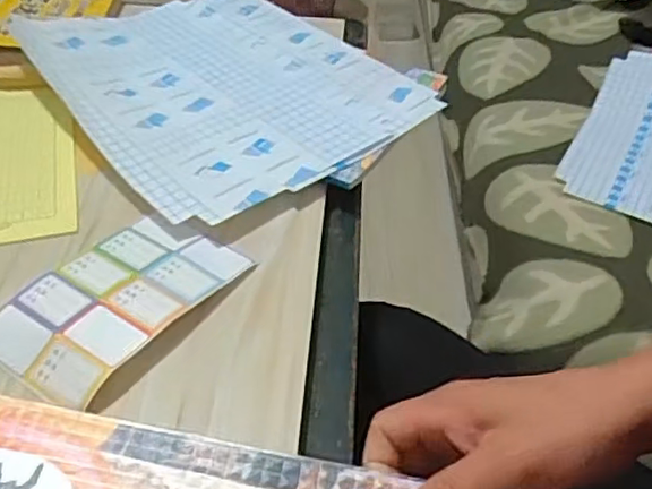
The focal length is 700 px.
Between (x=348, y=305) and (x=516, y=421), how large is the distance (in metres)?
0.162

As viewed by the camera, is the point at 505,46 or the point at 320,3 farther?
the point at 320,3

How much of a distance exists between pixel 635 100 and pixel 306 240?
23.17 inches

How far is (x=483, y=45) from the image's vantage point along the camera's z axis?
3.315 feet

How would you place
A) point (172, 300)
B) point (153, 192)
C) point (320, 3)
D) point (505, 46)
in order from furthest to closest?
point (320, 3) > point (505, 46) > point (153, 192) > point (172, 300)

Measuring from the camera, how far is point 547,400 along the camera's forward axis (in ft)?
1.045

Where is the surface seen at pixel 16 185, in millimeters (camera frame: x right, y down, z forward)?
(-218, -43, 495)

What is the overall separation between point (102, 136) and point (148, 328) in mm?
182

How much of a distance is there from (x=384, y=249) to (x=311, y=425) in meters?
0.706

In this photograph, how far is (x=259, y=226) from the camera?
0.479 m

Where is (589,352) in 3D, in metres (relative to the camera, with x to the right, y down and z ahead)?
(0.238, 0.096, 0.640)

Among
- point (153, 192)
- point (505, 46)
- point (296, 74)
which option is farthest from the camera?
point (505, 46)

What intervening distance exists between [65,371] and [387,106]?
33.2 cm

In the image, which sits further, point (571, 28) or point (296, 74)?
point (571, 28)

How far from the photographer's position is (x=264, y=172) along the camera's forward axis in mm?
502

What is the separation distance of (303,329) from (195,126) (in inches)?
7.91

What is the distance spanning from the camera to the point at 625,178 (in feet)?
2.558

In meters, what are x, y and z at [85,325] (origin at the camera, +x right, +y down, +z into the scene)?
(-0.135, 0.044, 0.400)

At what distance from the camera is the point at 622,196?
755 mm

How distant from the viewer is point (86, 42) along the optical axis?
23.90 inches

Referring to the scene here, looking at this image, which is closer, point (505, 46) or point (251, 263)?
point (251, 263)

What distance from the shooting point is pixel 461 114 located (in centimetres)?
97.6

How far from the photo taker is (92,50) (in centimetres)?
60.1
